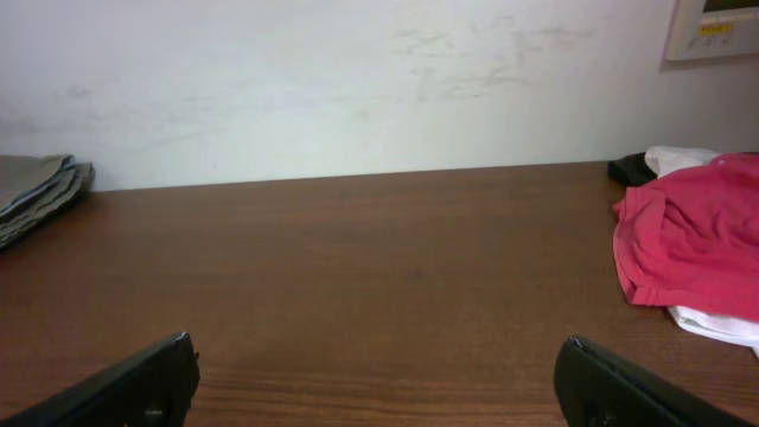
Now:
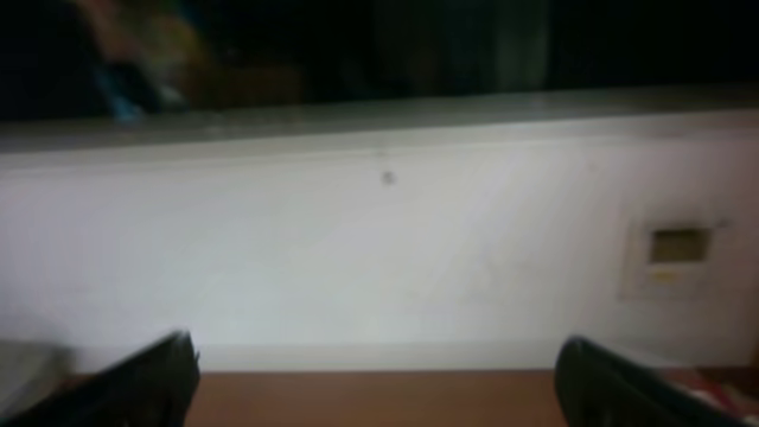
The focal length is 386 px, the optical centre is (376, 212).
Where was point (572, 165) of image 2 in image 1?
out of view
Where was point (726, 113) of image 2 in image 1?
out of view
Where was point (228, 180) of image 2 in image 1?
out of view
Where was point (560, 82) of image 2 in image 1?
out of view
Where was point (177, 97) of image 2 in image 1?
out of view
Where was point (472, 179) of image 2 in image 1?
out of view
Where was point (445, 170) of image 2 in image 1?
out of view
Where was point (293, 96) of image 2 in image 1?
out of view
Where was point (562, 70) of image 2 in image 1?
out of view
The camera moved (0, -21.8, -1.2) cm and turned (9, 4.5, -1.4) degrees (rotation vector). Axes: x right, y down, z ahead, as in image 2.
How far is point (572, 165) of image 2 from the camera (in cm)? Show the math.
Same point in image 1: out of view, so can't triangulate
Estimated depth: about 52.5 cm
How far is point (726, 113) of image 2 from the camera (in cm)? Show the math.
Same point in image 1: out of view, so can't triangulate
Estimated depth: about 49.6 cm
